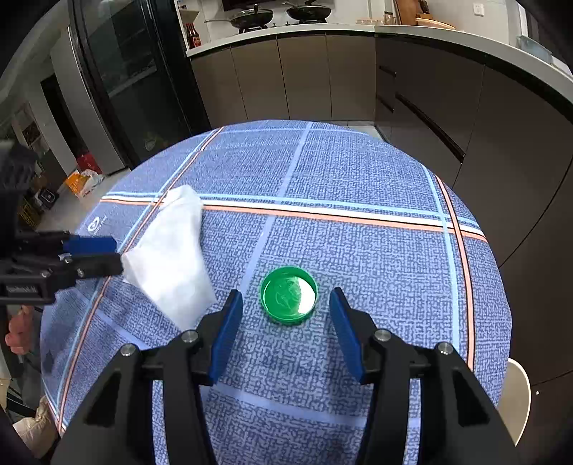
Input: How much greater is the camera distance to the spot at (428, 101) than to the spot at (321, 146)?
1) 35 cm
2) 20 cm
Output: 1
Input: Kindly provide the distance between the spot at (251, 168) and the spot at (448, 149).
1) 71 cm
2) 108 cm
Output: 1
Input: what depth is the spot at (251, 168) at
1) 23 cm
2) 48 cm
3) 97 cm
4) 11 cm
Output: 1
Input: I'm trying to tell which is farther from the camera, the spot at (225, 405) or the spot at (448, 149).
1) the spot at (225, 405)
2) the spot at (448, 149)
Output: 2
Input: How far from the camera would you say the spot at (385, 153) is?
1) 5 cm
2) 22 cm
3) 9 cm
4) 14 cm
Output: 2
Input: camera to the spot at (200, 205) distance pls
1) 78 cm
2) 152 cm
3) 20 cm
4) 40 cm
Output: 3
